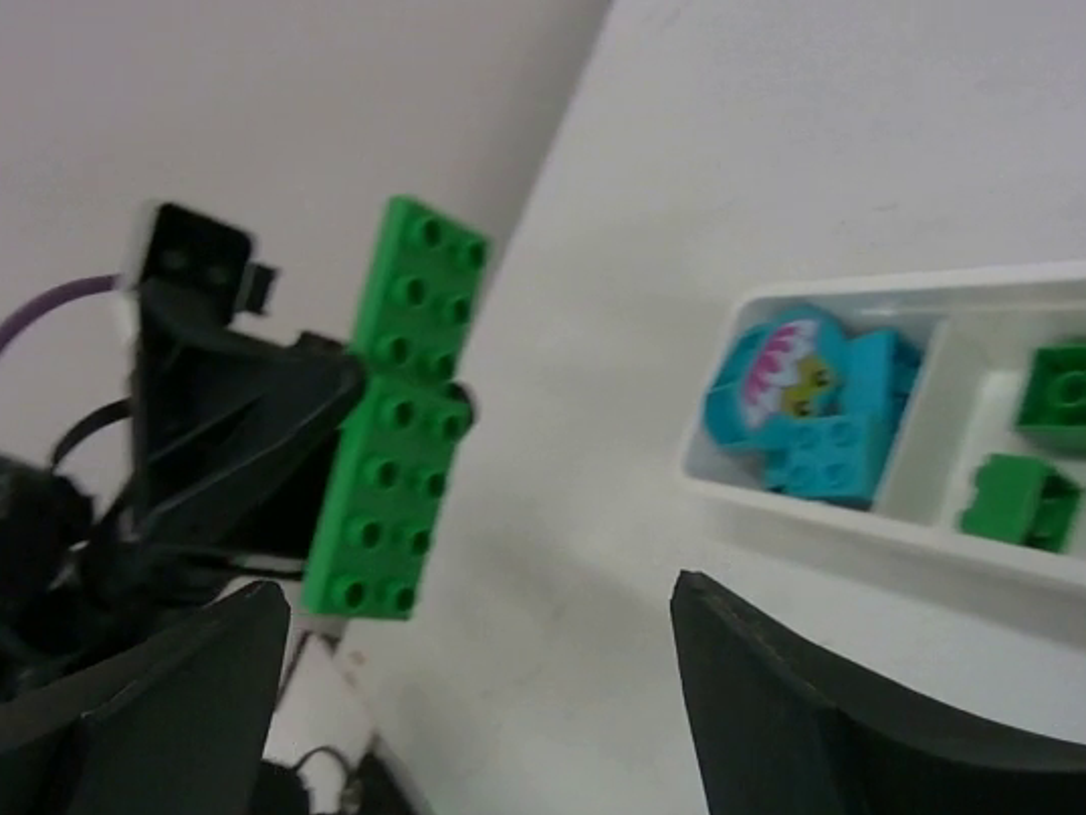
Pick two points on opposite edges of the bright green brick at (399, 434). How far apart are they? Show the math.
True size ≈ 10.7 cm
Opposite edges: (363, 615), (444, 216)
Size in the image = sqrt((444 - 363)^2 + (615 - 216)^2) = 407 px
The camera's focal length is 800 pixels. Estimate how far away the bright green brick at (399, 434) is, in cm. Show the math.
Depth = focal length * true size / size in the image = 800 * 10.7 / 407 = 21.0 cm
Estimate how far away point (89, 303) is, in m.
0.636
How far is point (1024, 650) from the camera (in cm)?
27.4
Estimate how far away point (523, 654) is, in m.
0.504
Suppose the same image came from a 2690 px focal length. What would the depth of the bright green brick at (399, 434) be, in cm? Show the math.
Depth = focal length * true size / size in the image = 2690 * 10.7 / 407 = 70.7 cm
